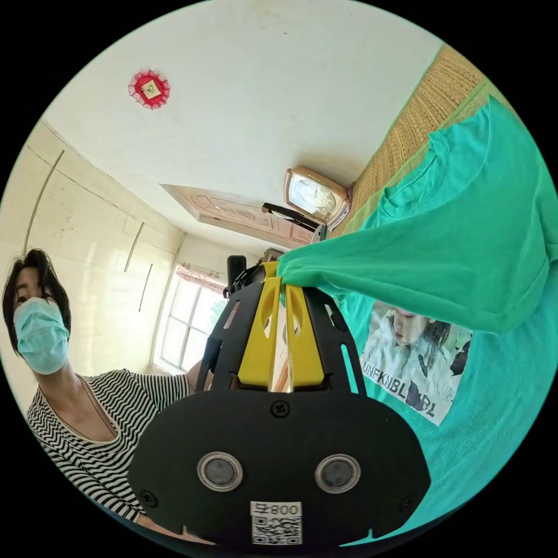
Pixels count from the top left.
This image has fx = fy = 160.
<question>From this vantage point, how far off is the point at (295, 214)? Use cm. Return JSON.</question>
<answer>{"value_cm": 129}</answer>
<question>From this vantage point, how far off is the point at (266, 148)? Use cm. Return JSON.</question>
<answer>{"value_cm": 70}</answer>
<question>From this vantage point, how far off is the point at (267, 220)? Use cm. Return JSON.</question>
<answer>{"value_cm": 182}</answer>
<question>From this vantage point, how far off is the point at (142, 230)? Use cm. Return JSON.</question>
<answer>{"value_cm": 225}</answer>
<question>From this vantage point, how far off is the point at (187, 195)? Use cm. Return JSON.</question>
<answer>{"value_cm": 169}</answer>
<question>From this vantage point, how far off is the point at (285, 176)? Use cm. Return JSON.</question>
<answer>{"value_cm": 90}</answer>
